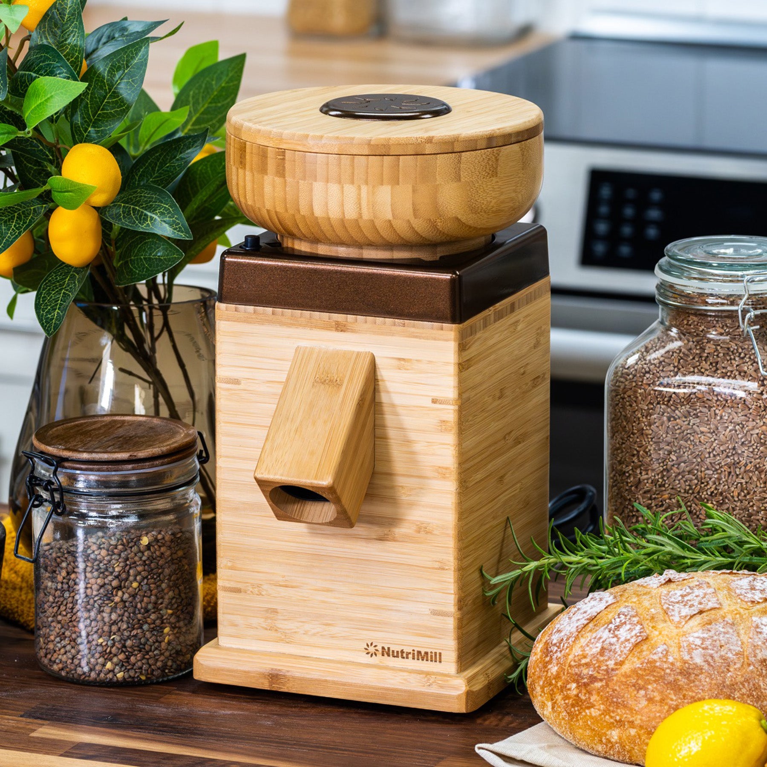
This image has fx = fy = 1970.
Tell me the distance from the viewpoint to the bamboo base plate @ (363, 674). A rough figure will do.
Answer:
1.19 meters
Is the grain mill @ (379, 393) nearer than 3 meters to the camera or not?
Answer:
Yep
